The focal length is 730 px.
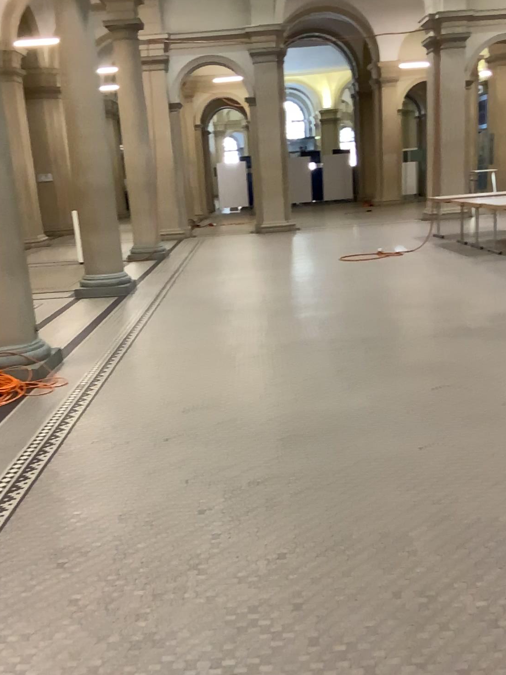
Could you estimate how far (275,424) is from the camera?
14.4 feet

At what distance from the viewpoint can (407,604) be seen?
98.6 inches

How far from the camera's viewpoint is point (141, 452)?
13.4 ft

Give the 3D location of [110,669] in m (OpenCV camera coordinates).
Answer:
(-0.45, 1.05, 2.27)

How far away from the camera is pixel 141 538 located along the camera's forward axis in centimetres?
309

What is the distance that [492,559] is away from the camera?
2.75m

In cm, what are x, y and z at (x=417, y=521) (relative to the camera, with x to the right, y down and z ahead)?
(70, 79, 309)

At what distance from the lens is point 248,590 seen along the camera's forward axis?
8.71 ft

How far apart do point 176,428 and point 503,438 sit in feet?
6.18

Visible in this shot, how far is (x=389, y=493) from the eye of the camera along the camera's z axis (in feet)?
11.1

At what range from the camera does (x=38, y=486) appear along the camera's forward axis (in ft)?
12.1

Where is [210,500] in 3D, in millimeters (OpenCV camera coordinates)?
(-200, 772, 3415)

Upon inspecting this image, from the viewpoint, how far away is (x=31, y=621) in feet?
8.39

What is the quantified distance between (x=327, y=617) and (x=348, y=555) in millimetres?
418
